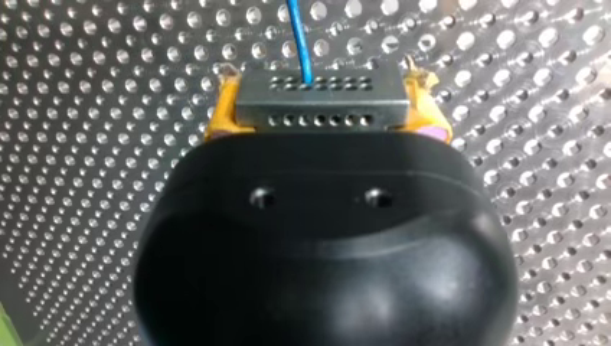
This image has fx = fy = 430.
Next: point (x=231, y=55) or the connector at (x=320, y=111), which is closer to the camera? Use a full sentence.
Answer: Point (x=231, y=55) and the connector at (x=320, y=111) differ in depth, and the closer of them is the connector at (x=320, y=111).
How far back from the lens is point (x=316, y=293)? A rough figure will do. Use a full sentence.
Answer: Point (x=316, y=293) has a depth from the camera of 63 millimetres.
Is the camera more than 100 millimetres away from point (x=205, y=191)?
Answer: No.
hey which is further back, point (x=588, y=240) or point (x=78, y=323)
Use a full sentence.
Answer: Between point (x=588, y=240) and point (x=78, y=323), the more distant from the lens is point (x=78, y=323).
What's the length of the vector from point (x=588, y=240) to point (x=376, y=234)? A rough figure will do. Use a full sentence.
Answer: The real-world distance between point (x=588, y=240) and point (x=376, y=234) is approximately 263 millimetres.
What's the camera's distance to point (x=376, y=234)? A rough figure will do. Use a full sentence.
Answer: In this image, the depth of point (x=376, y=234) is roughly 64 millimetres.
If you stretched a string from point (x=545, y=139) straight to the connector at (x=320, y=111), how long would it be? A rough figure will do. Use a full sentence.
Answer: The distance of point (x=545, y=139) from the connector at (x=320, y=111) is about 181 millimetres.
